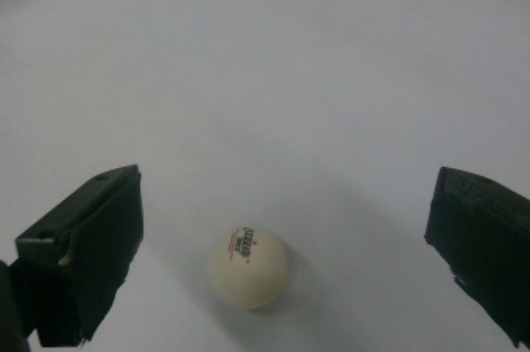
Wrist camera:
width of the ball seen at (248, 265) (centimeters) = 4
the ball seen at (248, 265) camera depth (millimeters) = 152
